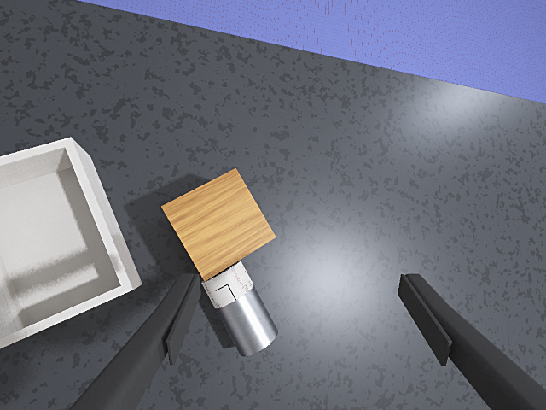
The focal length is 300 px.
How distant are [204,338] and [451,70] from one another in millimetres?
1366

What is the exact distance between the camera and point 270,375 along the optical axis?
0.242m

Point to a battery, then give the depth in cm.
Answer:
(241, 309), 21.3 cm

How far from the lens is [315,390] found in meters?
0.250

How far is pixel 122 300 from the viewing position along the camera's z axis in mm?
224

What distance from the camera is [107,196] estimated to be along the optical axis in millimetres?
232

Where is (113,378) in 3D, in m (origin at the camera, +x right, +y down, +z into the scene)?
(-0.042, 0.046, 0.080)

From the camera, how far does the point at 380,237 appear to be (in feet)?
0.946

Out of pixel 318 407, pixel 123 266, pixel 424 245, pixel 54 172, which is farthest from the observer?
pixel 424 245

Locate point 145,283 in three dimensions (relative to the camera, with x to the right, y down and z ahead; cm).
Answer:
(-9.7, 5.9, 22.9)

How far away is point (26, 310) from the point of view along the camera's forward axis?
0.205 metres

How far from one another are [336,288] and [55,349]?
21.7cm

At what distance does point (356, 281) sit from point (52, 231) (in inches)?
9.68

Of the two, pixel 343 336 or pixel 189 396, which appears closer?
pixel 189 396

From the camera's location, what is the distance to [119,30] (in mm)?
255

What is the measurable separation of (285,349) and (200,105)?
21.9 centimetres

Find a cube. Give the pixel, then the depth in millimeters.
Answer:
(218, 223), 197 millimeters

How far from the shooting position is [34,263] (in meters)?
0.211

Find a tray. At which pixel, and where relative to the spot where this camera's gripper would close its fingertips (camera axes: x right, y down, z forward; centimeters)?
(56,240), offset (-16.6, -0.9, 8.7)

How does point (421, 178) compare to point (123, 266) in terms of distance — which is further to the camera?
point (421, 178)
